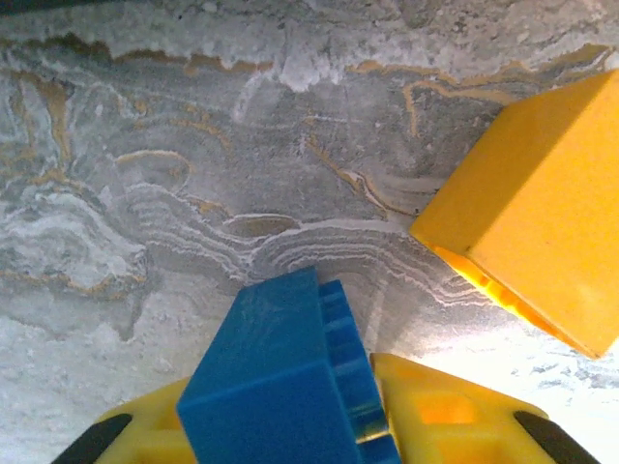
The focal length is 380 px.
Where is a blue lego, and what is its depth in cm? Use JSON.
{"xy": [282, 391], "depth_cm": 5.2}
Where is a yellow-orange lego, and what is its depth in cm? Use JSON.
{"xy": [523, 219], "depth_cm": 6.2}
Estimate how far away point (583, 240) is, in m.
0.063
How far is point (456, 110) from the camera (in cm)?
8.9
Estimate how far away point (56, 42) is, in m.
0.081
